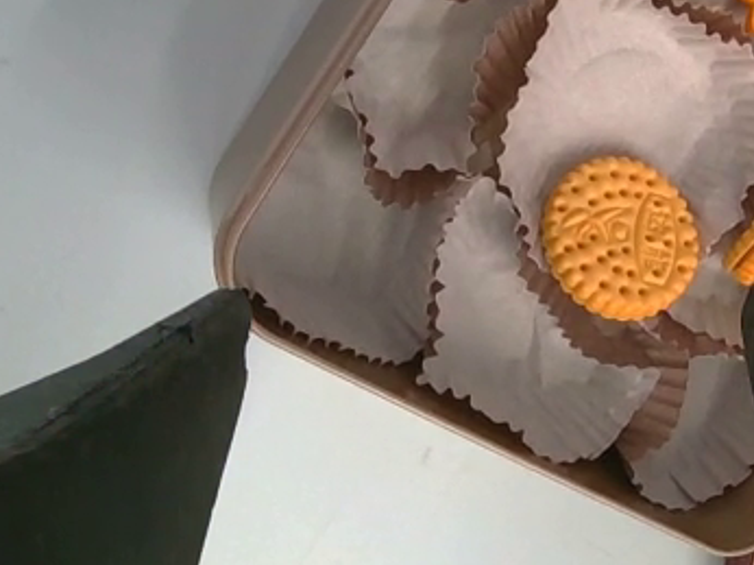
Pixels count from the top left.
**Measuring horizontal pixel position from the image's left edge, is the pale paper cup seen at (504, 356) farther from that edge than the round orange biscuit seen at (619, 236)?**
no

**In the picture, is moving to the pale paper cup from the centre a move towards or away from the right edge?**
towards

**As a diptych made by cutting this image in two, which panel omits the round orange biscuit, left or right?**
left

